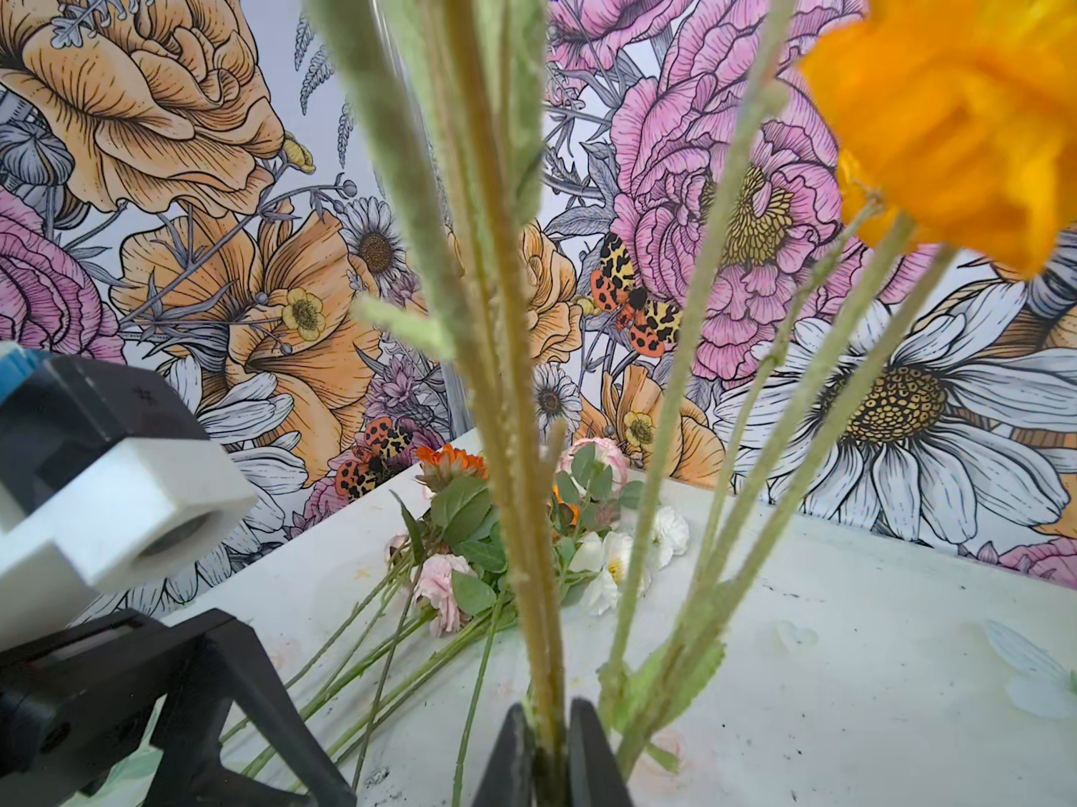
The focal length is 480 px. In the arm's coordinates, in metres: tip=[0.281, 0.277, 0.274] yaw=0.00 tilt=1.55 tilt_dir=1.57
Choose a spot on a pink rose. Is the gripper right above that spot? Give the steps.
Pink rose: at (436, 578)
Where the gripper would land: (543, 728)
Offset right in the image ≈ -0.134 m
Offset up in the image ≈ 0.300 m
Image right, in the arm's axes = (cos(yaw), sin(yaw)) = (cos(0.00), sin(0.00)) = (1.000, 0.000)
Image up, in the arm's axes = (-sin(yaw), cos(yaw)) = (0.000, 1.000)
Move = offset right × image right + offset up × image up = -0.134 × (1.000, 0.000) + 0.300 × (0.000, 1.000) = (-0.134, 0.300) m
Target = tip + move = (0.281, 0.277) + (-0.134, 0.300) = (0.147, 0.577) m
Length of the move = √((-0.134)² + 0.300²) = 0.329 m
Lined up (within 0.02 m)? 0.329 ≥ 0.02, so no
